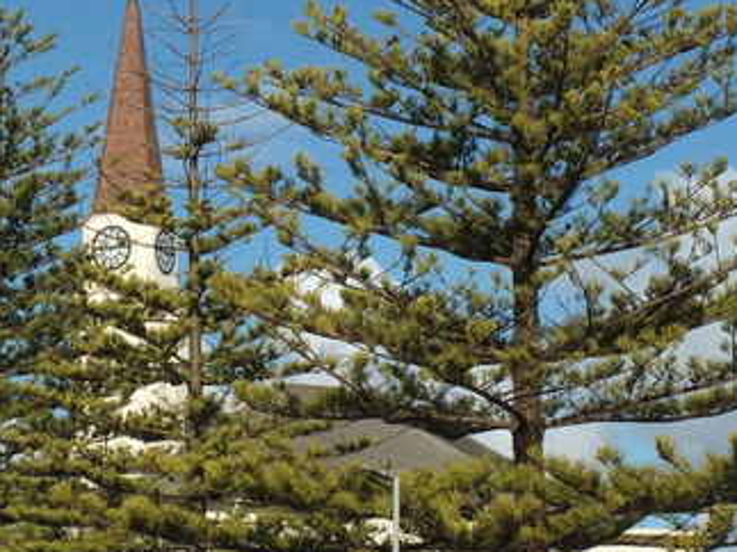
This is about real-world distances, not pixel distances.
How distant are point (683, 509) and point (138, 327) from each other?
1430cm

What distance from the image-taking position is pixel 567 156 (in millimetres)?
27184

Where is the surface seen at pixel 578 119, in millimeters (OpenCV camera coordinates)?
(2921, -2178, 26569)

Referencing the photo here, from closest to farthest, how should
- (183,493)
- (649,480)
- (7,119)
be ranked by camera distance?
(649,480) → (183,493) → (7,119)

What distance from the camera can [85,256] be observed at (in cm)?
3913

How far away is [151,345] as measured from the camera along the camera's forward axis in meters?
37.0

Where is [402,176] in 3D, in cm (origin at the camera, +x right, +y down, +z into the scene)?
(49, -145, 2757)

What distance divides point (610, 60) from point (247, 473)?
7.83 metres

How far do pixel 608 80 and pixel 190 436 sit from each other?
1302 cm

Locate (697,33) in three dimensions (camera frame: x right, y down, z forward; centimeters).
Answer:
(473, -350, 2767)

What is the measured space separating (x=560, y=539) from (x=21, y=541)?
1484 centimetres

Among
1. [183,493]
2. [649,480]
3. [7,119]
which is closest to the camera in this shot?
[649,480]

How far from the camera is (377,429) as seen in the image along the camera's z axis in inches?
1986

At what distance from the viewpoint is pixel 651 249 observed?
1075 inches

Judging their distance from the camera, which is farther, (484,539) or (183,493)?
(183,493)

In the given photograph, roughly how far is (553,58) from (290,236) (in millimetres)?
4550

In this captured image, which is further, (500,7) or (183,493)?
(183,493)

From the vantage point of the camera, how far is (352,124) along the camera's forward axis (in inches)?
1099

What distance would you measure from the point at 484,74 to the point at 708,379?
5470 mm

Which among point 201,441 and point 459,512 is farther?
point 201,441

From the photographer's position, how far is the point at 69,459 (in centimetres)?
3605

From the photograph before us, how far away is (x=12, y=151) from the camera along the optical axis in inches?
1746

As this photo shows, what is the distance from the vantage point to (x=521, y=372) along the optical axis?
87.2ft
